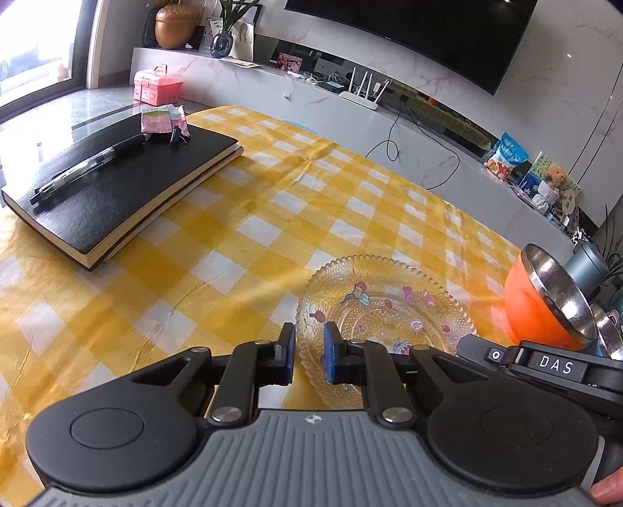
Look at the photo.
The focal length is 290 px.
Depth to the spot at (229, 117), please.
approximately 36.6 cm

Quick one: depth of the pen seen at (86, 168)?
approximately 16.3 cm

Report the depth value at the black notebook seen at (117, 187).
approximately 16.7 cm

